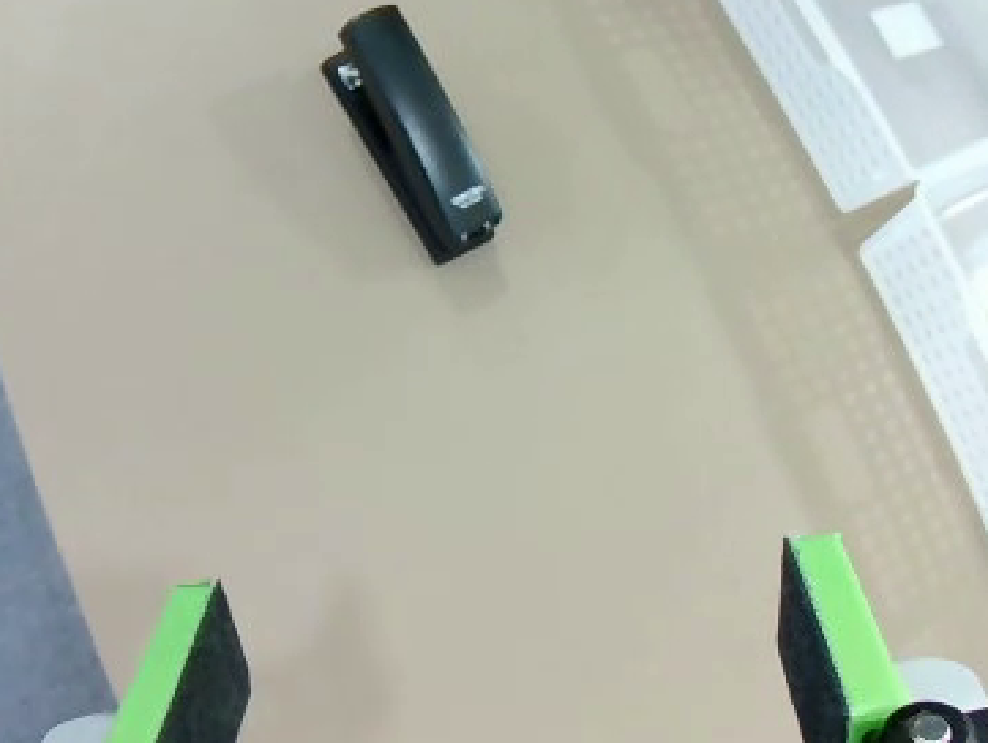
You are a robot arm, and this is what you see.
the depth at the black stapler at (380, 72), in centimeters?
Somewhere near 43.6 cm.
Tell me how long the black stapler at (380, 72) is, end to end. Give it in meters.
Around 0.116 m long.
